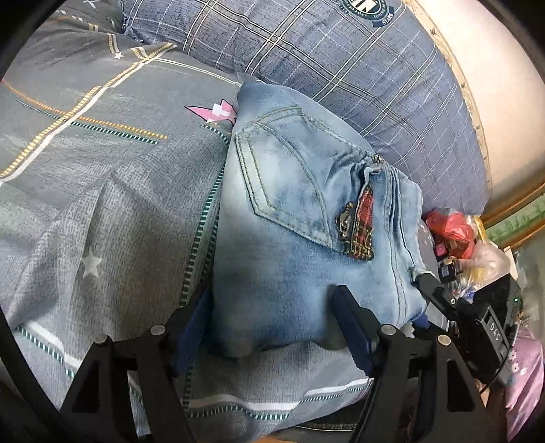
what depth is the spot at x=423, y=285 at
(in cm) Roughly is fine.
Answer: roughly 15 cm
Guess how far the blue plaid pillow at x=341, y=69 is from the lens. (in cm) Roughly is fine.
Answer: roughly 31 cm
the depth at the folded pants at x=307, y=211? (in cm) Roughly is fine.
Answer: roughly 12 cm
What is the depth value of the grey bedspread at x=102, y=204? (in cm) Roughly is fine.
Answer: roughly 9 cm
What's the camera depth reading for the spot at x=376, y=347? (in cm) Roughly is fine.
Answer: roughly 7 cm
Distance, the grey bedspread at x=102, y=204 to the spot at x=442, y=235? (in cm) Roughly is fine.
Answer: roughly 89 cm
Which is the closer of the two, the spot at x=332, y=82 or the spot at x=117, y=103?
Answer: the spot at x=117, y=103
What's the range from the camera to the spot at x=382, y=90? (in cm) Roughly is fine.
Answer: roughly 35 cm
